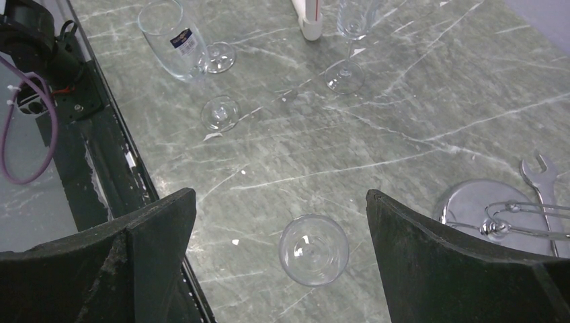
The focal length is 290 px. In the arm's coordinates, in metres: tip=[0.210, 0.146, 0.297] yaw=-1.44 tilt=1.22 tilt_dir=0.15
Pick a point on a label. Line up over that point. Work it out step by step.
Label: pixel (185, 43)
Going straight down, the gripper lands at: (299, 241)
Error right in the image ≈ -0.114 m
Error up in the image ≈ 0.191 m
Image right, in the arm's axes = (cos(yaw), sin(yaw)) = (cos(-1.44), sin(-1.44)) = (0.130, -0.991)
Image up, in the arm's axes = (-sin(yaw), cos(yaw)) = (0.991, 0.130)
Move = error right · image right + error up · image up = -0.114 · (0.130, -0.991) + 0.191 · (0.991, 0.130) = (0.174, 0.138) m
Goal = tip + move = (0.210, 0.146) + (0.174, 0.138) = (0.384, 0.284) m
Distance to move = √(0.174² + 0.138²) = 0.222 m
Lined up before the move (within 0.02 m)? 0.222 ≥ 0.02, so no
